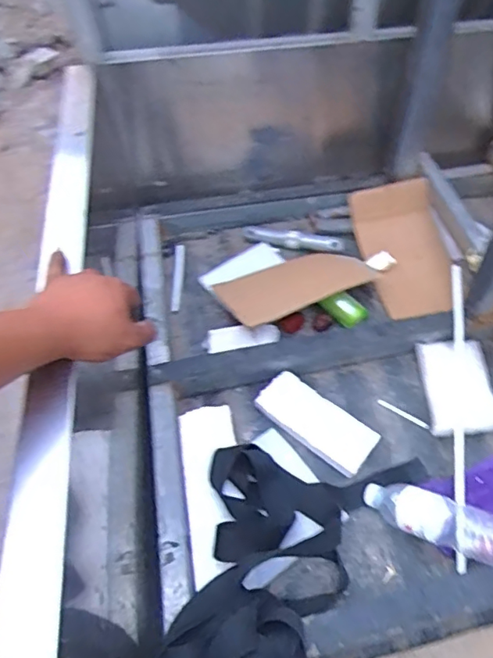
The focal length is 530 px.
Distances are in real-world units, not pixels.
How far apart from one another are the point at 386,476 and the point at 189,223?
0.647m

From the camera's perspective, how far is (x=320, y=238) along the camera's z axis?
1100mm

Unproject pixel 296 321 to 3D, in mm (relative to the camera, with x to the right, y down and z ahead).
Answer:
(100, -15, 988)

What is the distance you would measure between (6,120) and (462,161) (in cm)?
192.9

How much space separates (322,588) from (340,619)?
87mm

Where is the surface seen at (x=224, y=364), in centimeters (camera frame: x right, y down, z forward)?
(-2.9, 5.8, 88.0)

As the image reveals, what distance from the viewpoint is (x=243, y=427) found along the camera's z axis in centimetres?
88.4

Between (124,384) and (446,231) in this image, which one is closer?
(124,384)

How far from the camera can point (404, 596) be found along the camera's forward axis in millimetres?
636

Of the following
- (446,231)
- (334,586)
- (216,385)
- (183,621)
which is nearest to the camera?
(183,621)

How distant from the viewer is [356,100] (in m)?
1.089

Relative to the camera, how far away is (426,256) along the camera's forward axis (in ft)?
3.502

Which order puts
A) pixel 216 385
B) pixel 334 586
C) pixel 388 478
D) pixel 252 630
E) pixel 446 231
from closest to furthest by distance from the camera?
pixel 252 630 → pixel 334 586 → pixel 388 478 → pixel 216 385 → pixel 446 231

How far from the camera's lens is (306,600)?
2.337 feet

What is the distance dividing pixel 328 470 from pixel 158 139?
0.749 meters

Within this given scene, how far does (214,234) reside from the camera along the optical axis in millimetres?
1148

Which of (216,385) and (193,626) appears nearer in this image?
(193,626)

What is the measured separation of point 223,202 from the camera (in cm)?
112.2

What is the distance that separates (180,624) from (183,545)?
9.3 centimetres

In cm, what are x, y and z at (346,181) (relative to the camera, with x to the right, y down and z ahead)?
(23.0, -33.2, 115.3)

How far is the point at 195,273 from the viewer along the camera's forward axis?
1091mm

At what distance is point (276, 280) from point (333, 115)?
1.291ft

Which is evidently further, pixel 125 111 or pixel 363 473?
pixel 125 111
